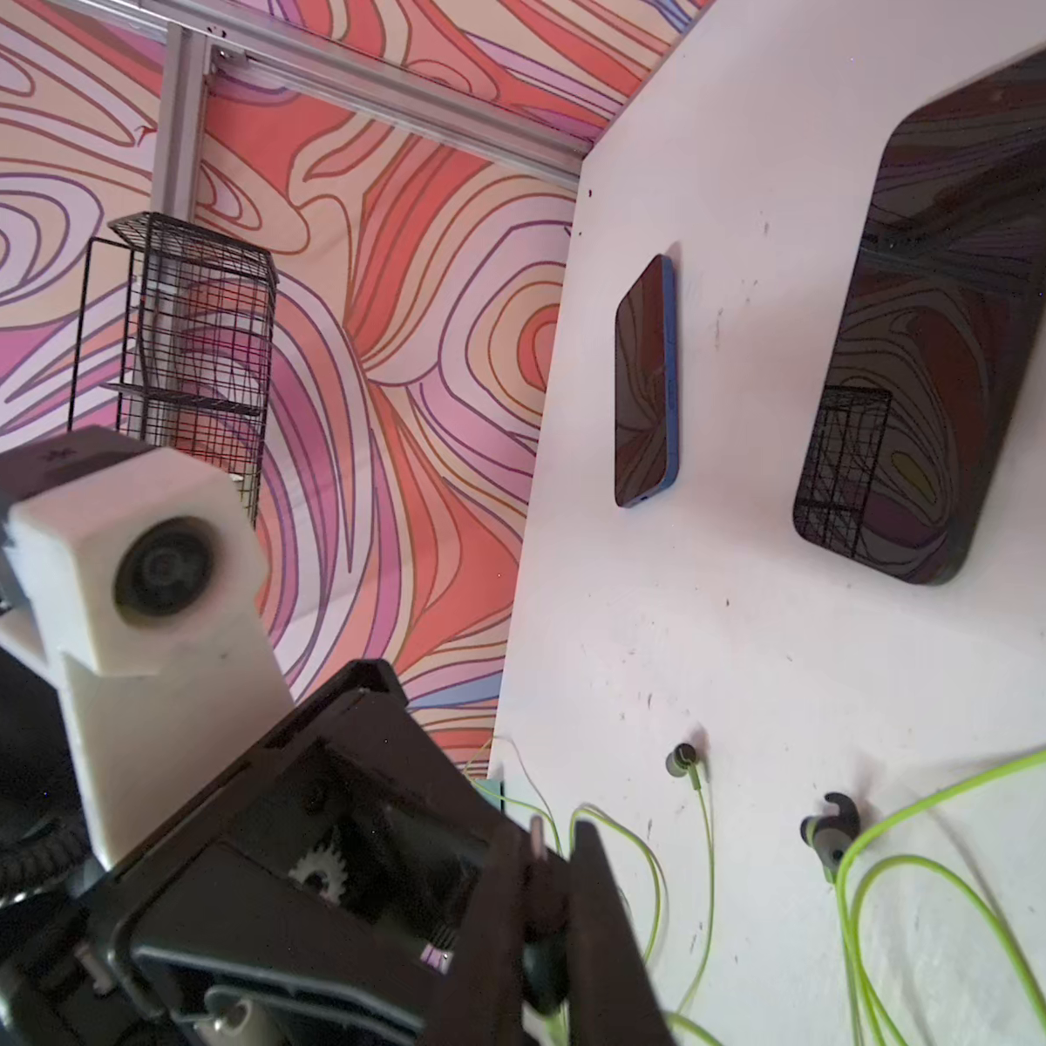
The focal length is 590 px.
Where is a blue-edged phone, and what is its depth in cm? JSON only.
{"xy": [647, 329], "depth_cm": 39.3}
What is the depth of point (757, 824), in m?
0.25
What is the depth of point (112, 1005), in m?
0.12
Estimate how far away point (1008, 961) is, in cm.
15.7
